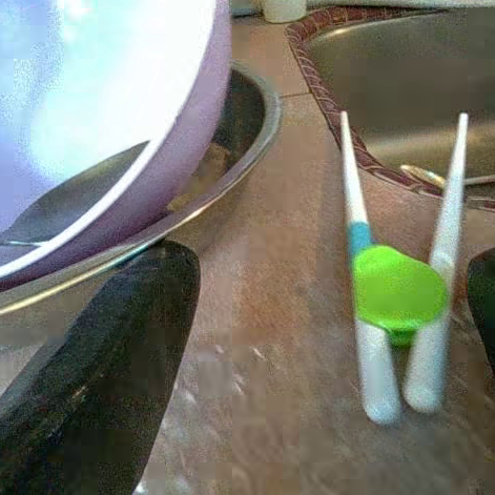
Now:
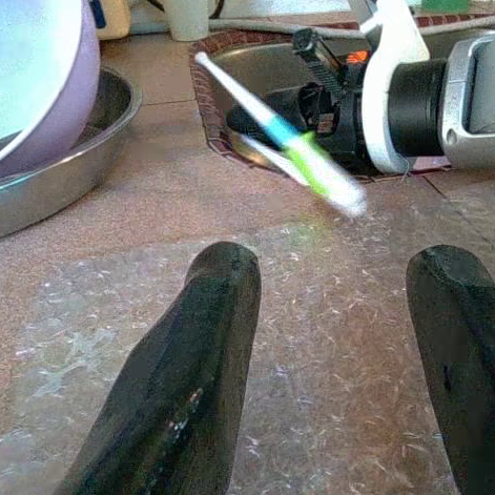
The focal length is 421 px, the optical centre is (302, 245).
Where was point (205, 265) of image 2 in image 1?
on the gripper
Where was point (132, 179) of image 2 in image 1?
[255, 208]
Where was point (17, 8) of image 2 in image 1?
out of view
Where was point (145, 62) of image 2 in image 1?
[240, 49]
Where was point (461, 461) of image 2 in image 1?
on the gripper
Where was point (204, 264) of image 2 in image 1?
on the gripper
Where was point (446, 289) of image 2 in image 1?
on the gripper
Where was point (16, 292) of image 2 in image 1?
hidden
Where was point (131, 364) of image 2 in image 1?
on the gripper
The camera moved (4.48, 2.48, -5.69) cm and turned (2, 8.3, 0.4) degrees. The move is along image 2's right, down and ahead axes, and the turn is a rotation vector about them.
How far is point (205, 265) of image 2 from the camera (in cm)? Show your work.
Same point in image 1: it moves with the camera, so can't triangulate
Depth by eye ≈ 9.4 cm
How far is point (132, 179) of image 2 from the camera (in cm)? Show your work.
Same point in image 1: (255, 208)
Lens distortion: small
With the camera's turn undone = (255, 208) rotated by (-2, -8.3, -0.4) degrees = (192, 223)
Shift in x = 192 - 132 = 60 px
Pixels from centre = 192 - 302 = -110 px
Depth = (focal length · move right - pixels from centre · move ahead) / shift = (421 · 4.48 - (-110) · (-5.69)) / 60 = (1886.08 - 625.9) / 60 = 1260.18 / 60 = 21.0 cm
